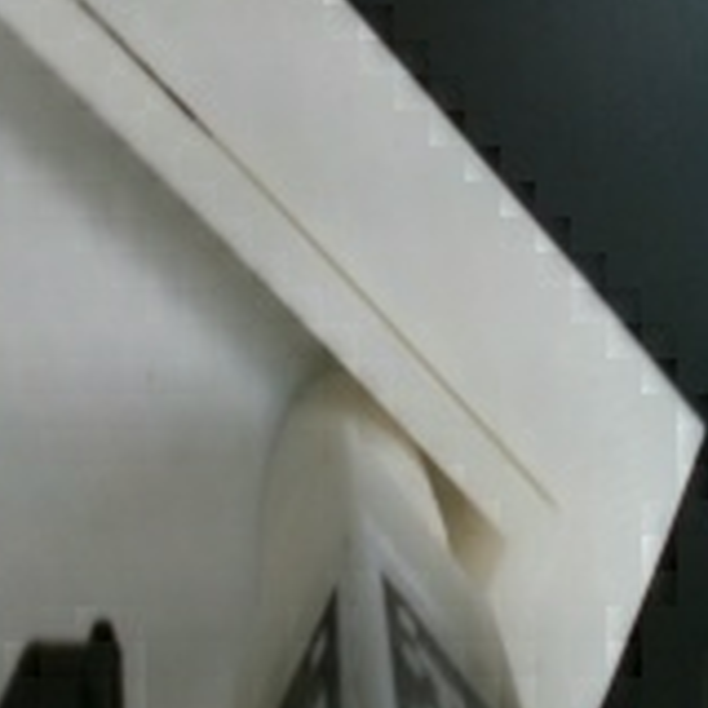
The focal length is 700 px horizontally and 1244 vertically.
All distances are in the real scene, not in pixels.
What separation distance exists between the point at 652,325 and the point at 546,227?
0.027 metres

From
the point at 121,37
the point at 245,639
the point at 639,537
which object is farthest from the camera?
the point at 245,639

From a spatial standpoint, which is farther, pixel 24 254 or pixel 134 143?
pixel 24 254

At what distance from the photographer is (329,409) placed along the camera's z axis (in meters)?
0.126

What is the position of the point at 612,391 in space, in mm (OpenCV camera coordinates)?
(44, 4, 119)

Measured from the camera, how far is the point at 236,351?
0.136m

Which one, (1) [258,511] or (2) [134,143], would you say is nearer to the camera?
(2) [134,143]

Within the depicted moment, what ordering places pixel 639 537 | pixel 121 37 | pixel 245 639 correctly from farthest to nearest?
pixel 245 639, pixel 639 537, pixel 121 37

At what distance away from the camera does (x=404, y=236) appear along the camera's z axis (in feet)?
0.361

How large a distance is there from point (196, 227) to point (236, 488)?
0.100 feet

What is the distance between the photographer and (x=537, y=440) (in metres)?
0.118

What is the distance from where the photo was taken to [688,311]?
0.150m

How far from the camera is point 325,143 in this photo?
106 mm

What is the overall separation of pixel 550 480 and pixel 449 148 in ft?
0.123

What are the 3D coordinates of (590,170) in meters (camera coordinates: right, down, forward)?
(0.049, -0.021, 0.143)

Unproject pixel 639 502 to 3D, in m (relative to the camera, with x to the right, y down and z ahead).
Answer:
(0.050, 0.015, 0.122)

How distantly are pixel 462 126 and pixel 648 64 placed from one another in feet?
0.129

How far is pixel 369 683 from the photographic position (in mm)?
71

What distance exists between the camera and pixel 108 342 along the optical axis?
0.438ft

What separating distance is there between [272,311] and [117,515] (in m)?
0.038

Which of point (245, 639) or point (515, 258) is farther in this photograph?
point (245, 639)

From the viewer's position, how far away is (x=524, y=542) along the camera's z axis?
12.1cm
